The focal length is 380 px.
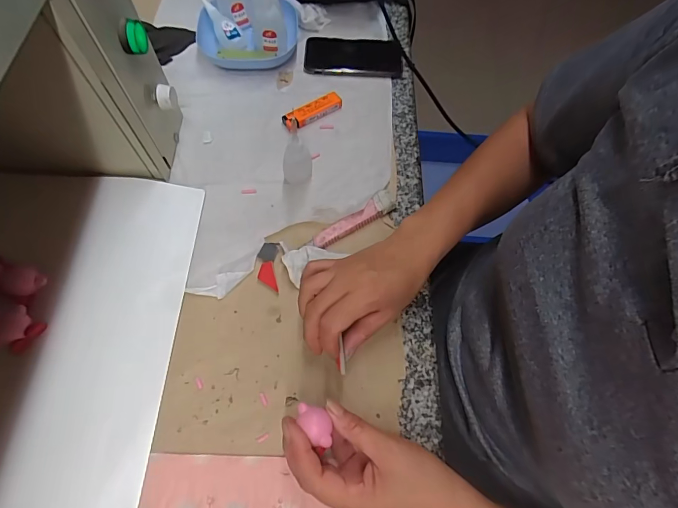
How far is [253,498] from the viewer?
0.327m

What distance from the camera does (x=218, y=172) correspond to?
46.5 cm

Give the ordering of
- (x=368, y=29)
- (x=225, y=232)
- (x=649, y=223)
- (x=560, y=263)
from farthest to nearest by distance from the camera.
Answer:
(x=368, y=29)
(x=225, y=232)
(x=560, y=263)
(x=649, y=223)

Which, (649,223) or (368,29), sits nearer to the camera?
(649,223)

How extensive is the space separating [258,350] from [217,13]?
0.476m

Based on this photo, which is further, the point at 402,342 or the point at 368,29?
the point at 368,29

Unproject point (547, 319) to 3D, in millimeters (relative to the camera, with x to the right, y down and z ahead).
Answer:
(140, 44, 259)

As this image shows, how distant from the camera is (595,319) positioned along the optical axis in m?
0.230

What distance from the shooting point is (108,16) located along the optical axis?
0.329 meters

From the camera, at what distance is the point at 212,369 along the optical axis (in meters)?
0.369

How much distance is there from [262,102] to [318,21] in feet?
0.535

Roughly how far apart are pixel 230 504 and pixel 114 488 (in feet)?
0.325

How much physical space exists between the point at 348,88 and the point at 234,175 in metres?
0.202

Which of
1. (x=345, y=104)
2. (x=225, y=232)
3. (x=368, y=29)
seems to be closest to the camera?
(x=225, y=232)

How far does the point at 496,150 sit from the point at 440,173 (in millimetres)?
991

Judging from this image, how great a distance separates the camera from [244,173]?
1.528 feet

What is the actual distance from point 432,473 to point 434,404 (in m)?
0.079

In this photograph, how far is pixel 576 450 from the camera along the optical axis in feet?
0.756

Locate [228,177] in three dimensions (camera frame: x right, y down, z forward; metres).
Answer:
(-0.133, -0.092, 0.463)

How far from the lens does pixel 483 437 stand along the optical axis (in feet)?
1.116

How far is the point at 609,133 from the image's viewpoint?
10.09 inches

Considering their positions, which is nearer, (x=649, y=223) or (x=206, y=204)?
(x=649, y=223)

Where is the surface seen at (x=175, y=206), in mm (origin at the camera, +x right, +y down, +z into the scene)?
(-184, -54, 432)
